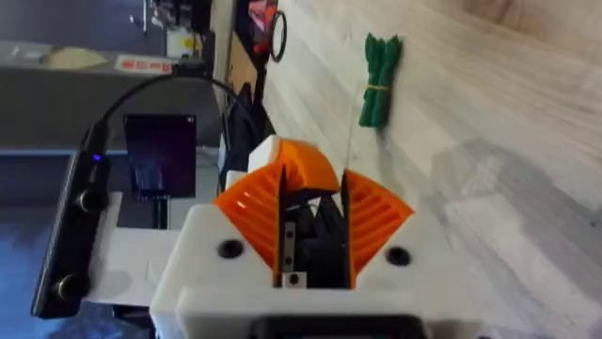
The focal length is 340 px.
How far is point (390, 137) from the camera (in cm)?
37.7
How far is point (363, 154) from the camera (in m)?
0.429
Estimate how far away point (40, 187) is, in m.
2.440
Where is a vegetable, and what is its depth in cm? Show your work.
Location: (378, 76)
Endpoints: (377, 128), (384, 39)
Size in the image = √((384 − 377)² + (128 − 39)²) = 89 px
Physical size ≈ 9.4 cm
Distance = focal length × physical size ÷ size in the image = 340 × 9.4 ÷ 89 = 35.9 cm
